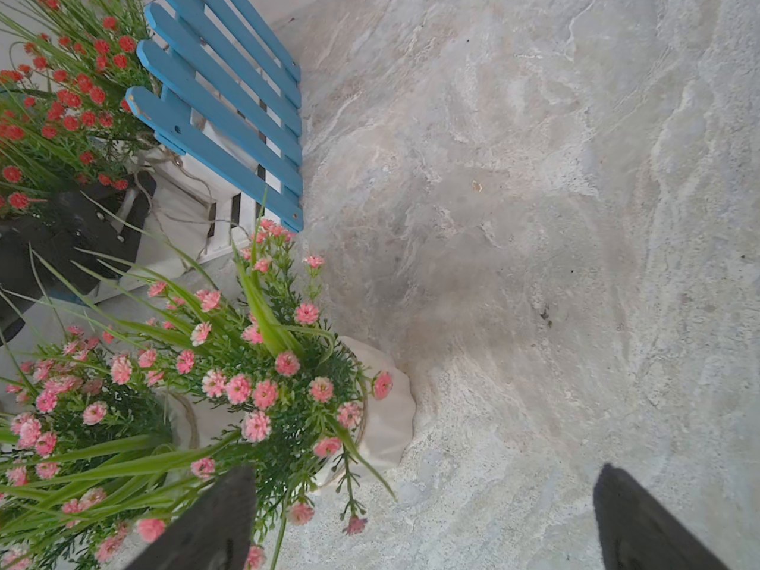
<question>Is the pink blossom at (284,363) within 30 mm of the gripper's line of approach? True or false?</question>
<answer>False</answer>
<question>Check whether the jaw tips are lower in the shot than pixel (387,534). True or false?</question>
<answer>False.</answer>
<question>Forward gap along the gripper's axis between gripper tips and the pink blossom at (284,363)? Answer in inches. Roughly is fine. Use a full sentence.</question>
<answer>Along where the gripper points, the separation between its tips and the pink blossom at (284,363) is 3 in.</answer>
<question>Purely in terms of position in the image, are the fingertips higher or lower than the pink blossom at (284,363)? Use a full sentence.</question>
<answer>In the image, the fingertips appear lower than the pink blossom at (284,363).</answer>
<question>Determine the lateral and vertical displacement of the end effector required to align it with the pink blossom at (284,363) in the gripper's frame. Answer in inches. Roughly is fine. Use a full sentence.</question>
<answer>Aligning the claw with the pink blossom at (284,363) in the tool frame takes 2 in to the left and 1 in down.</answer>
